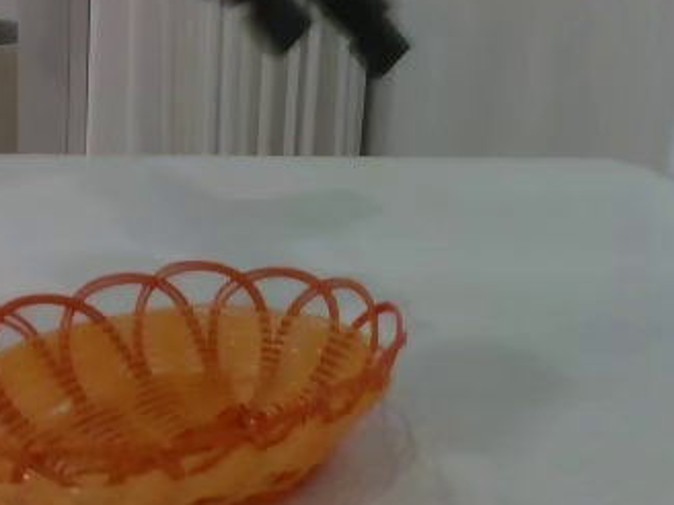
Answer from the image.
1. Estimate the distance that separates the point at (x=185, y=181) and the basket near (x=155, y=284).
~294 millimetres
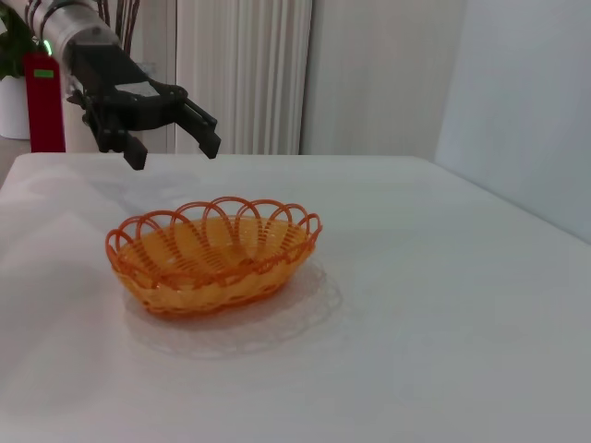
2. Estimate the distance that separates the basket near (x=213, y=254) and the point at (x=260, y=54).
~1259 millimetres
